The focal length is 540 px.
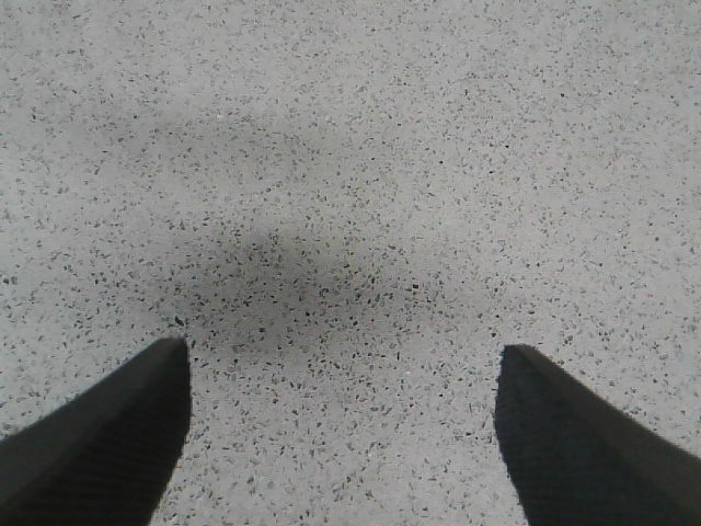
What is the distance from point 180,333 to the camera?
26.3 centimetres

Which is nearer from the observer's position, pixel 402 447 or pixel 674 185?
pixel 402 447

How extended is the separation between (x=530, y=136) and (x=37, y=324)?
11.01 inches

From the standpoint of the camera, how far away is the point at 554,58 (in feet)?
1.10

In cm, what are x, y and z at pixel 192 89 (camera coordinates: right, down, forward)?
(-8.8, -9.2, 31.0)

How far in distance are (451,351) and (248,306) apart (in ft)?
0.34

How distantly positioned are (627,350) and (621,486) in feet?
0.76

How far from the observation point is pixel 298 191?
0.29 metres

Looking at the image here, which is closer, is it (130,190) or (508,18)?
(130,190)

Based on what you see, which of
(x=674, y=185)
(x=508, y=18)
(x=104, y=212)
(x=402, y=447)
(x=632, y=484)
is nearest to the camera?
(x=632, y=484)

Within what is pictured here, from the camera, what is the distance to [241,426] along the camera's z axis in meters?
0.25

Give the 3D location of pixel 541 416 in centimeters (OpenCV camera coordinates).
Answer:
(3.5, 3.0, 9.6)

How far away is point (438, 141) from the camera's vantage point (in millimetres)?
310

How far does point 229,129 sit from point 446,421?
0.630 ft

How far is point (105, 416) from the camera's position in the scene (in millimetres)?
81

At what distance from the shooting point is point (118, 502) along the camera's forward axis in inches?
3.30

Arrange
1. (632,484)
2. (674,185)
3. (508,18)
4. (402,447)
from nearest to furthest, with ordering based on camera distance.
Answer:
(632,484) → (402,447) → (674,185) → (508,18)

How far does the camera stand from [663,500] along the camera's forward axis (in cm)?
6.3

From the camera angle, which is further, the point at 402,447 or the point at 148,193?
the point at 148,193

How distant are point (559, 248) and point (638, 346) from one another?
62 millimetres

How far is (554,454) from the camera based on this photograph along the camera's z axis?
0.09 metres

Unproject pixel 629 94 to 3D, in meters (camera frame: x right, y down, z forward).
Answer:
(0.172, -0.095, 0.331)

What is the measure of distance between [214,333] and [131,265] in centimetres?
5.5
